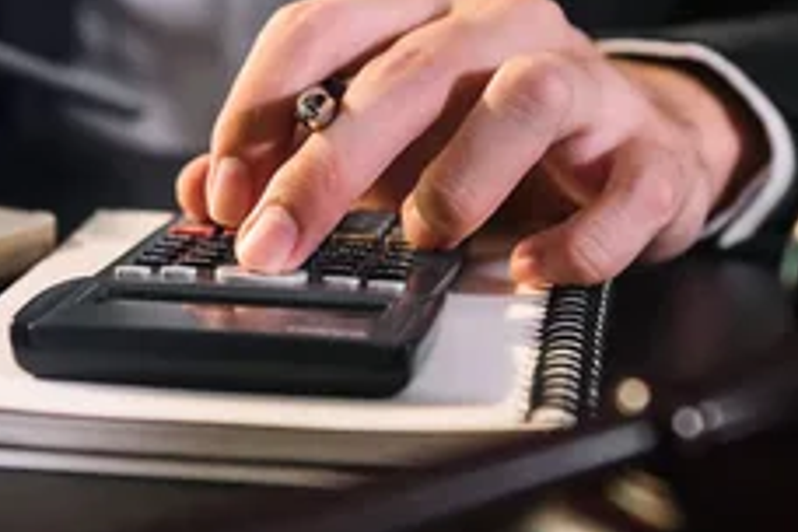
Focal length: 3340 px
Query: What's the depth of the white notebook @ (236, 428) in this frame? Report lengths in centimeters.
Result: roughly 66.6 cm
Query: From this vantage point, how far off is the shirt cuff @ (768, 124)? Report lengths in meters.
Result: roughly 0.896 m
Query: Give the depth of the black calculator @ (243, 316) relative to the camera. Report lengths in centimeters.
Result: roughly 70.0 cm
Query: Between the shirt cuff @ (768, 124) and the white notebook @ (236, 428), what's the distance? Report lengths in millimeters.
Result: roughly 281 mm
